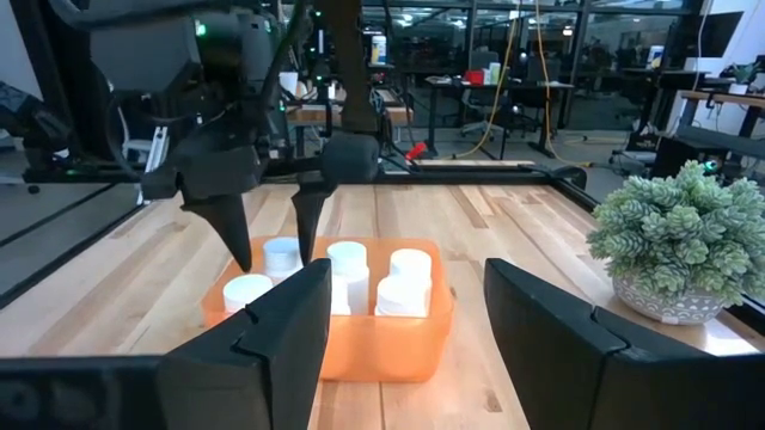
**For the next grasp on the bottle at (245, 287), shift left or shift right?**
Left.

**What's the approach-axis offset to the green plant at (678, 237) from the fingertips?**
~203 mm.

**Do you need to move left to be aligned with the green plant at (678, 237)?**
No.

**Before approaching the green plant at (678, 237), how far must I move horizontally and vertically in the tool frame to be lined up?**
Right by 242 mm / down by 77 mm.

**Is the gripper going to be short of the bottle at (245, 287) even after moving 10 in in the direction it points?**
No.

